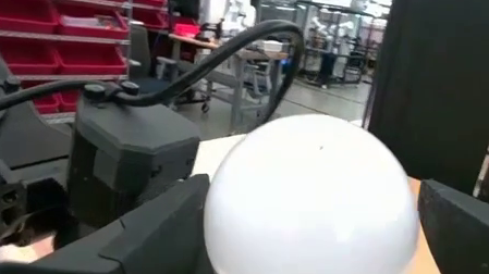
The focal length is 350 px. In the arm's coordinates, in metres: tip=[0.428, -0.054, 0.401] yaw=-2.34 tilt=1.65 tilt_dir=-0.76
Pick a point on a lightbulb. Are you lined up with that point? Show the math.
Lightbulb: pixel (314, 177)
Spot straight below the gripper: (316, 189)
Error right in the picture ≈ -0.004 m
Error up in the picture ≈ -0.020 m, ignoring height (the point only appears above the landing spot because of the viewpoint)
Picture right, in the arm's axes = (cos(yaw), sin(yaw)) = (cos(-2.34), sin(-2.34)) = (-0.696, -0.718)
Picture up, in the arm's axes = (-sin(yaw), cos(yaw)) = (0.718, -0.696)
Move = error right · picture right + error up · picture up = -0.004 · (-0.696, -0.718) + (-0.020) · (0.718, -0.696) = (-0.012, 0.017) m
New position = tip + move = (0.428, -0.054) + (-0.012, 0.017) = (0.416, -0.037) m
Distance to move = √((-0.012)² + 0.017²) = 0.021 m
Lined up (within 0.02 m)? 0.021 ≥ 0.02, so no
